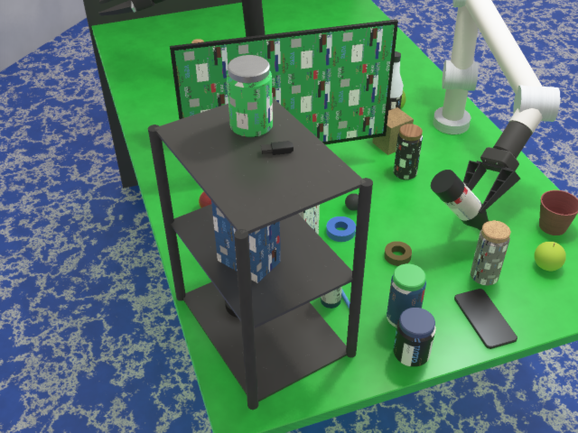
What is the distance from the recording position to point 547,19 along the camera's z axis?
408.6cm

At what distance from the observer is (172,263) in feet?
4.742

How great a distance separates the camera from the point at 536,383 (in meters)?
2.232

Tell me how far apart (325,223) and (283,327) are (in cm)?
34.2

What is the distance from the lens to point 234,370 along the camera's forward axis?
1.378 m

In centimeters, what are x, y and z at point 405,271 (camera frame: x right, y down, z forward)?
(23.1, 11.1, 139.8)

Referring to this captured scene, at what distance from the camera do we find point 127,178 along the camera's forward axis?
2.936 meters

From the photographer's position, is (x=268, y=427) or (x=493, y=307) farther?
(x=493, y=307)

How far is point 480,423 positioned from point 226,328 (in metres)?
1.054

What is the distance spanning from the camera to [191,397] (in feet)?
7.220

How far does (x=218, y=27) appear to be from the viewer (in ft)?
8.052

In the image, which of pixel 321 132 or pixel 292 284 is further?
pixel 321 132

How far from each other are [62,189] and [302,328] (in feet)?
5.994

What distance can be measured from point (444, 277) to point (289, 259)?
0.445m

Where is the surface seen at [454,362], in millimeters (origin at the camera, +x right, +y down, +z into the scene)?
(330, 290, 1398)

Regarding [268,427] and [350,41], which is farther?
[350,41]

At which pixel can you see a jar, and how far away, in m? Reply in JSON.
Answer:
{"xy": [405, 290], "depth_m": 1.382}

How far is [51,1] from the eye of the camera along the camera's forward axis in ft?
12.594
